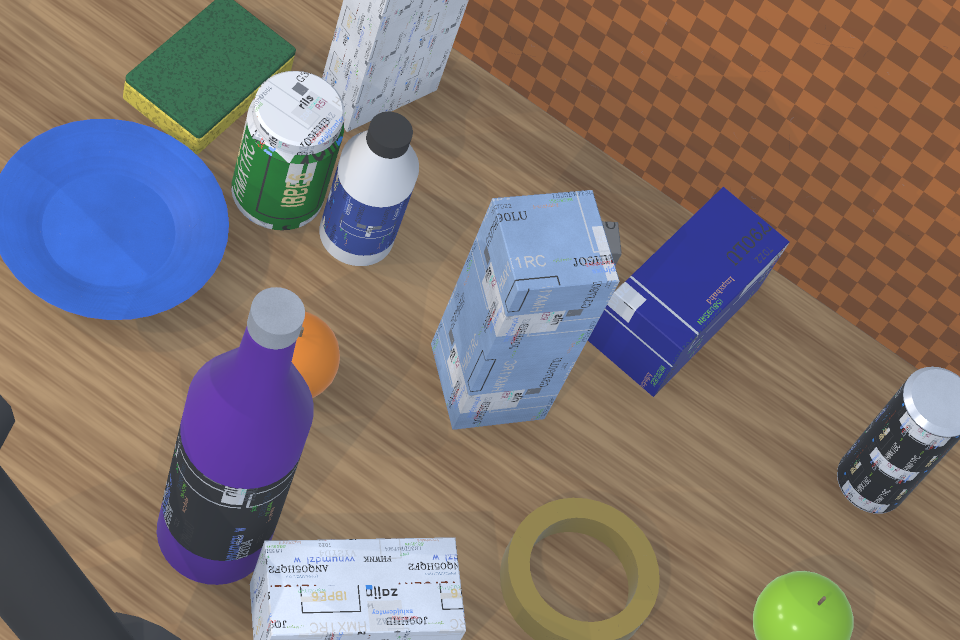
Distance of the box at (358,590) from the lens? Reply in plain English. Looks like 1.39 m.
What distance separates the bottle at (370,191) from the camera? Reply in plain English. Depth: 1.51 m.
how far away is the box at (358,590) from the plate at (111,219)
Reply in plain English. approx 0.35 m
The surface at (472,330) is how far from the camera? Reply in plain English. It's about 1.48 m away.
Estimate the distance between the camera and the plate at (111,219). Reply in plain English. Roughly 1.56 m from the viewpoint.
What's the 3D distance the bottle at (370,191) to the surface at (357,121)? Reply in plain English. roughly 0.15 m
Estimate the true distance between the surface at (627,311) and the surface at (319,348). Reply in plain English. Best guess: 0.22 m.
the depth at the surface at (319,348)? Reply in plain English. Depth: 1.49 m.
